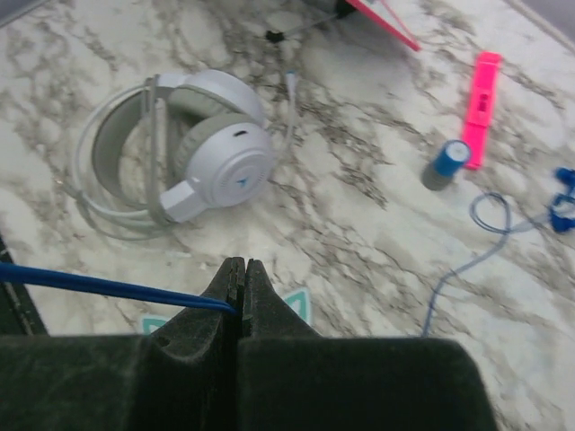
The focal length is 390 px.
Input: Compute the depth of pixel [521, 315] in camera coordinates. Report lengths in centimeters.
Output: 40.4 cm.
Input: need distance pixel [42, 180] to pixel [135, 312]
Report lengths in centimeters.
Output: 20.9 cm.
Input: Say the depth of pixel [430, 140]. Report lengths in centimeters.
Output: 47.3 cm.
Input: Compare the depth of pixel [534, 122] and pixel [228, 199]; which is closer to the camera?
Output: Pixel [228, 199].
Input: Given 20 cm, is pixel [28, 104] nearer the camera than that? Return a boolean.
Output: False
